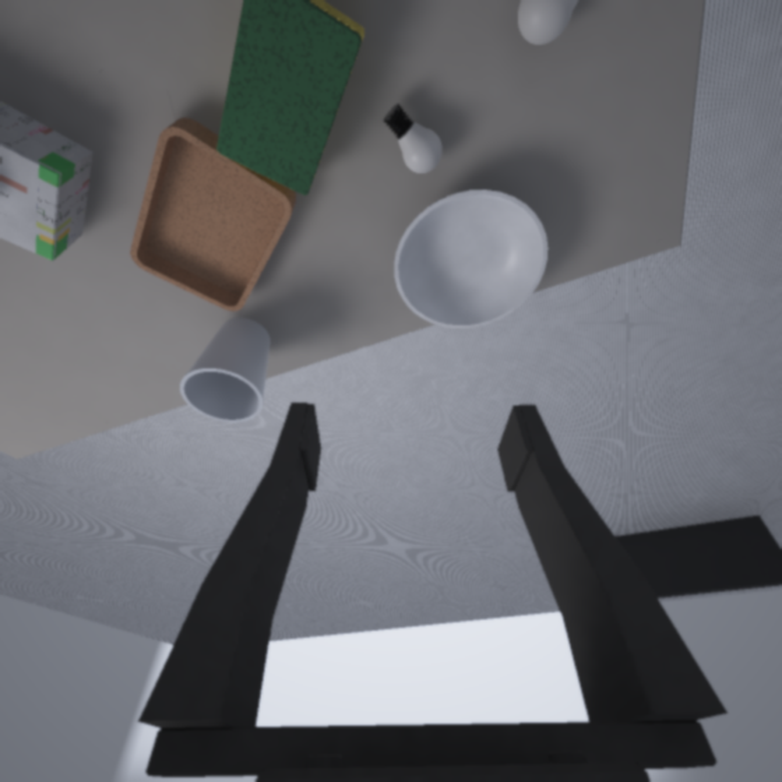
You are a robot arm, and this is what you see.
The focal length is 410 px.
**Question:** How far must the end effector move forward until its tips are level with the cup?
**Answer:** about 7.0 inches

**Question:** How far apart are the jaw tips and the bowl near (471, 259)?
**Answer:** about 9.7 inches

**Question:** Is the robot's tool lined up with the tray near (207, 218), allowing 2 inches of error? (yes/no)
**Answer:** no

